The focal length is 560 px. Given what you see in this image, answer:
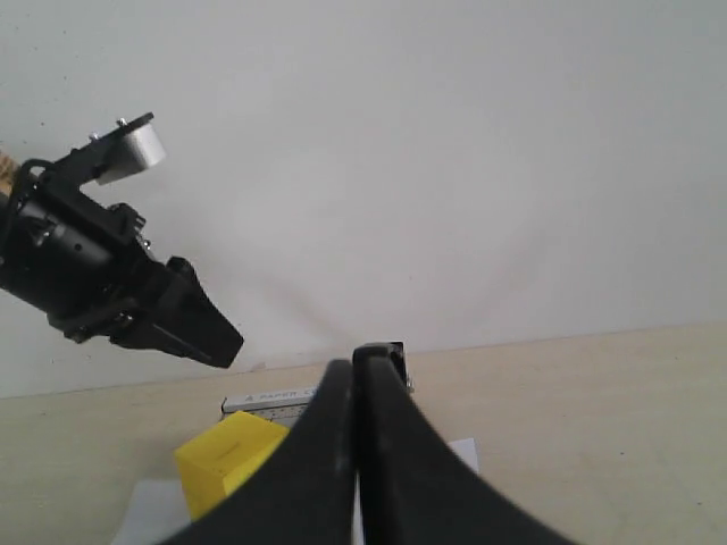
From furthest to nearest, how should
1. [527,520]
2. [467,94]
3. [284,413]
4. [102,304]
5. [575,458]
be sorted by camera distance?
[467,94], [284,413], [575,458], [102,304], [527,520]

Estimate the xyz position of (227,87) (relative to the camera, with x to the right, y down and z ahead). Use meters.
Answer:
(-0.145, -0.174, 0.608)

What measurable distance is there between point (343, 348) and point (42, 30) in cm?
48.8

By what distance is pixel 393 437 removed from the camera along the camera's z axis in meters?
0.084

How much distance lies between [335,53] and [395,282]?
0.264 m

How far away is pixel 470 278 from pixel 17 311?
1.865 ft

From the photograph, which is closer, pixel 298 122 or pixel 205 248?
pixel 298 122

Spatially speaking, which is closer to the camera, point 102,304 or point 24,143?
point 102,304

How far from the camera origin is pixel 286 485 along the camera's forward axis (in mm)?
71

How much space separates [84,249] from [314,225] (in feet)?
1.153

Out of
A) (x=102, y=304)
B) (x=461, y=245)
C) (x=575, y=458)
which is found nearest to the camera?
(x=102, y=304)

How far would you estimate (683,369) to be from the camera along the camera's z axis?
570mm

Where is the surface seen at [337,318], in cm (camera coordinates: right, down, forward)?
(-2.9, 8.6, 68.5)

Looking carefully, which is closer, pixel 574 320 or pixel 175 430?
pixel 175 430

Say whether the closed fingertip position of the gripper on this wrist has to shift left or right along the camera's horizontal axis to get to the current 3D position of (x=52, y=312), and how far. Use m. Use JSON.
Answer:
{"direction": "left", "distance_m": 0.173}

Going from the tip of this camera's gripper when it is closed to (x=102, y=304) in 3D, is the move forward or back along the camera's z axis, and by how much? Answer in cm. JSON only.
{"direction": "forward", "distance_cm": 20.2}

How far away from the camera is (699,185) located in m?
0.603

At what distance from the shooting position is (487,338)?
0.678 metres

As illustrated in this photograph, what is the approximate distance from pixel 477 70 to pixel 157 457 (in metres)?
0.511

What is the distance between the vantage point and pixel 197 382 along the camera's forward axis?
2.334 feet

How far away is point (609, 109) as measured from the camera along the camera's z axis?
58.5cm

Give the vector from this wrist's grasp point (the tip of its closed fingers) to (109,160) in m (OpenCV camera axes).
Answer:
(-0.143, -0.082, 0.202)

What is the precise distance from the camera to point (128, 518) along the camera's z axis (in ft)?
1.381

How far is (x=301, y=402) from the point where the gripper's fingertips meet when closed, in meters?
0.447

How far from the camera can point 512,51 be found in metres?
0.574

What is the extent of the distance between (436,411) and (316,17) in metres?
0.419

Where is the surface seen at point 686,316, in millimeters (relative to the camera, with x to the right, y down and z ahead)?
(373, 78, 650)
